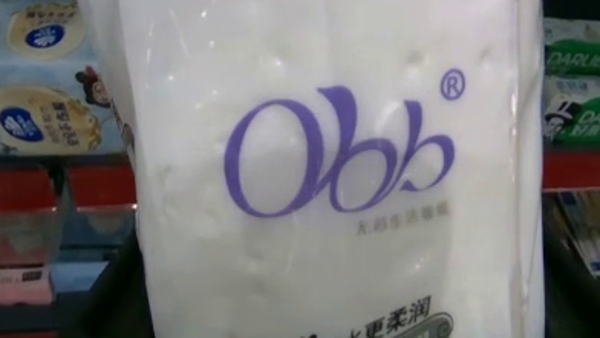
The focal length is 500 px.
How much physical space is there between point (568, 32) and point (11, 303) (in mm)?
811

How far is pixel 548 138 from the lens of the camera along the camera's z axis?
478 millimetres

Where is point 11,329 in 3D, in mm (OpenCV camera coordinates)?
(-435, 241, 727)

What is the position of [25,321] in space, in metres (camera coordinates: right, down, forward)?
(-0.417, 0.232, 0.735)

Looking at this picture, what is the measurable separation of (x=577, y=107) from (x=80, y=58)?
16.07 inches

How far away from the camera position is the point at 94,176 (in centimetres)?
41.0

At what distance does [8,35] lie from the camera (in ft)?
1.124

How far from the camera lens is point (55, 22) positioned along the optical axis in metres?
0.350

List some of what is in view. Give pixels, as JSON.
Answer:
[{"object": "held tissue pack", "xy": [340, 159]}]

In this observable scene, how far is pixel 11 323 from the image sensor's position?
2.397 ft

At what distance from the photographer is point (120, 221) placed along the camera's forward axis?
792 mm

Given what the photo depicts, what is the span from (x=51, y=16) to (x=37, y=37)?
23mm

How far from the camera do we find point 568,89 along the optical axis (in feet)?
1.480

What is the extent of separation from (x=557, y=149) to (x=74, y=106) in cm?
42.0

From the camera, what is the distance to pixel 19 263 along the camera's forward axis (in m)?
0.748
